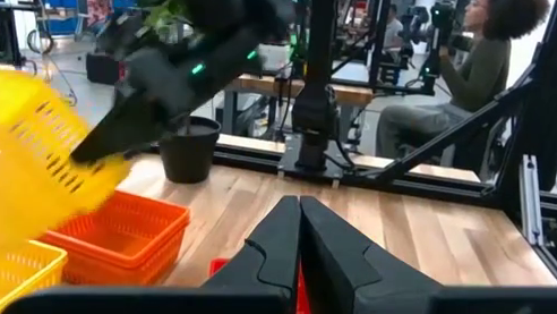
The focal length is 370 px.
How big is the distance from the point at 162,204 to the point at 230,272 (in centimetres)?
41.3

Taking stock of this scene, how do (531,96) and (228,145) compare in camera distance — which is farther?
(228,145)

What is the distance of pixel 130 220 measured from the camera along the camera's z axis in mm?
470

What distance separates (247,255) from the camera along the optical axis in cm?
6.9

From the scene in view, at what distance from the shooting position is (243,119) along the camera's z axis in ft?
6.84

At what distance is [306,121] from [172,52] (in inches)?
16.37

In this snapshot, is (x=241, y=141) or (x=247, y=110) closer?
(x=241, y=141)

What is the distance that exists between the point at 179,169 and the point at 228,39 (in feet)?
1.25

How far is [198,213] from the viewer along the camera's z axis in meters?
0.58

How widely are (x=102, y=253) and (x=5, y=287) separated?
0.366ft

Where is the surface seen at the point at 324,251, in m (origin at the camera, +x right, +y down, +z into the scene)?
(0.009, 0.020, 0.077)

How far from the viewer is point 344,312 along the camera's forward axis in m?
0.07

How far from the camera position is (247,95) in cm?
207.5

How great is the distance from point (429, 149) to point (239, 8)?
487mm

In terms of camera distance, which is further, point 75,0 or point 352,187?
point 75,0

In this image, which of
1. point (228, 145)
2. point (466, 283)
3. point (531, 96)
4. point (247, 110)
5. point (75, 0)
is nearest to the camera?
point (466, 283)

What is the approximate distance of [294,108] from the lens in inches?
27.26

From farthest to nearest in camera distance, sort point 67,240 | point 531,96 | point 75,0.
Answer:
point 75,0 > point 531,96 > point 67,240

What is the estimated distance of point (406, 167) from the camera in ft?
2.29

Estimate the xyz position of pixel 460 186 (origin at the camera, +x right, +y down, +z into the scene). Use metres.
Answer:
(0.360, 0.058, 0.733)

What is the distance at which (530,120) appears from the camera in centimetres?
62.7

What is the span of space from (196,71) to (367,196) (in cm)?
46.9

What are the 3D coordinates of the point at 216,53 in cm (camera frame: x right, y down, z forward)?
(-5.4, -8.9, 31.5)
